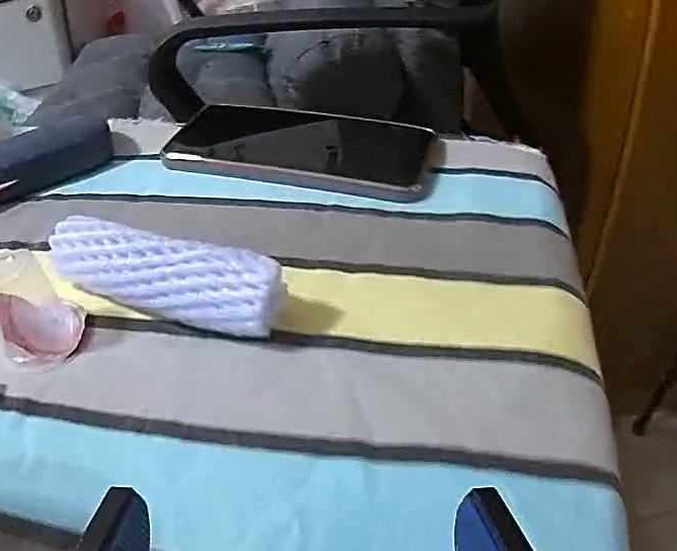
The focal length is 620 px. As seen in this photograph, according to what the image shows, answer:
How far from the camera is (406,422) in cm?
20.9

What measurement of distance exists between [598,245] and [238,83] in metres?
0.41

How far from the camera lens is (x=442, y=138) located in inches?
15.42

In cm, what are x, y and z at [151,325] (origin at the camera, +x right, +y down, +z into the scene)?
(-7.8, 2.0, 25.1)

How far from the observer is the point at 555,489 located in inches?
7.30

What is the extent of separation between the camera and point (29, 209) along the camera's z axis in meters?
0.33

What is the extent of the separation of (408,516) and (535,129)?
47.8 centimetres

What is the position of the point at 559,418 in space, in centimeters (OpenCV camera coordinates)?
(8.0, 4.9, 20.9)

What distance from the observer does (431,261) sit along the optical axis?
0.28m

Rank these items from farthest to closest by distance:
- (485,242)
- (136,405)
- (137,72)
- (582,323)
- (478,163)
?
(137,72), (478,163), (485,242), (582,323), (136,405)

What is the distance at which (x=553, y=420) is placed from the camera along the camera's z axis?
0.21m

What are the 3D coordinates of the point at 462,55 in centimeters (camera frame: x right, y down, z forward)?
(10.9, -19.3, 51.4)

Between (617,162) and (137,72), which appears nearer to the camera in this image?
(617,162)

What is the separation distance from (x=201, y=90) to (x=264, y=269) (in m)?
0.43

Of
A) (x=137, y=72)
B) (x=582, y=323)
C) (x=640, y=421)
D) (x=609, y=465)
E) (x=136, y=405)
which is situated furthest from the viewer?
(x=640, y=421)

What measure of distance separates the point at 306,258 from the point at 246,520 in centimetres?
13.7

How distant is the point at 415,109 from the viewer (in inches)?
21.16

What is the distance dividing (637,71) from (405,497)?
499 millimetres

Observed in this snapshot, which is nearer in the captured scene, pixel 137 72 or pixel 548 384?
pixel 548 384

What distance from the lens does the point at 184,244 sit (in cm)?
24.4

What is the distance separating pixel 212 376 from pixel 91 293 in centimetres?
8.2

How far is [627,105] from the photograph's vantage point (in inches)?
21.38

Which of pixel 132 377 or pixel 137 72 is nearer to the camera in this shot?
pixel 132 377
